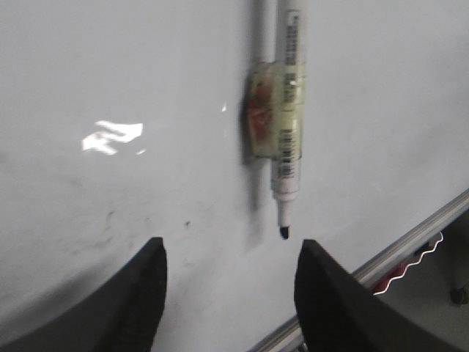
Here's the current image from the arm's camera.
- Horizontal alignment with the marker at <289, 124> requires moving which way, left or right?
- Right.
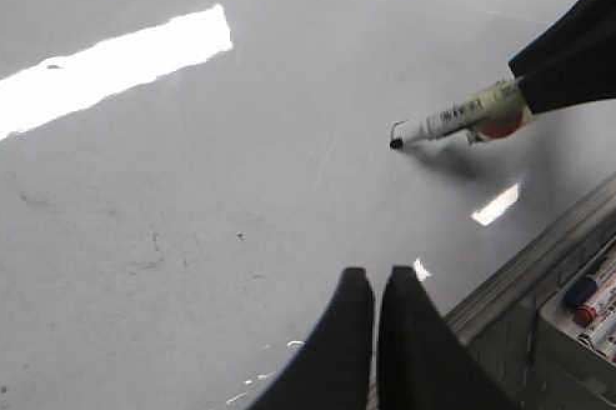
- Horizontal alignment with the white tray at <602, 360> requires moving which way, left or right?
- Right.
